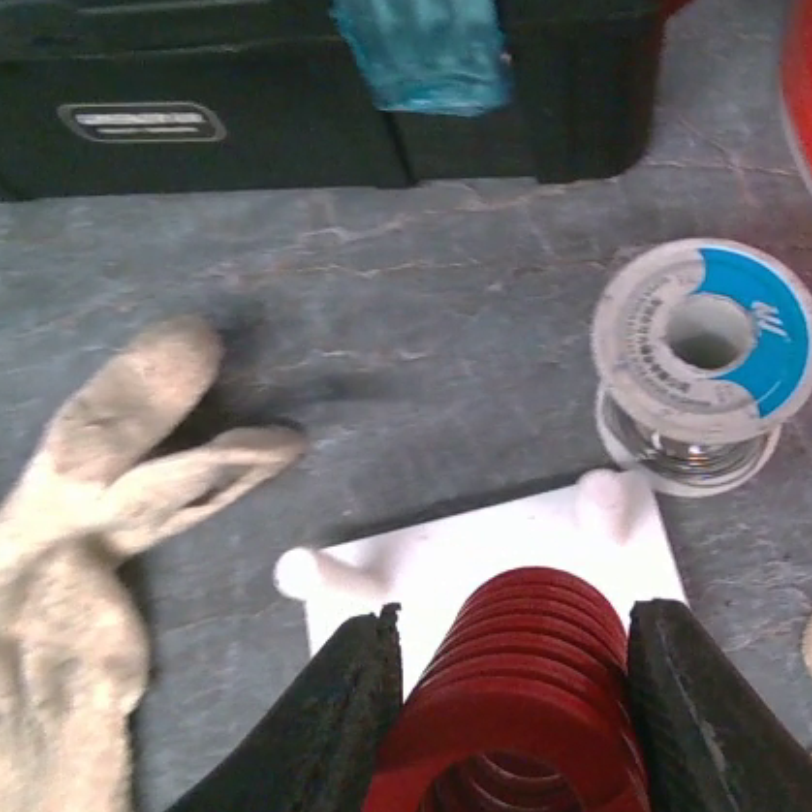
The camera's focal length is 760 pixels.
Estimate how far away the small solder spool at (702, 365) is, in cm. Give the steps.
Actual size ≈ 6.1 cm
Opposite edges: (601, 299), (786, 420)
Size in pixels = √((786 − 601)² + (420 − 299)²) = 221 px
Distance from the camera = focal length × actual size / size in pixels = 760 × 6.1 / 221 = 21.0 cm
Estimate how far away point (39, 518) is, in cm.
22.9
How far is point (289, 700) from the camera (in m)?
0.068
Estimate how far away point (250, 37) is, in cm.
22.4
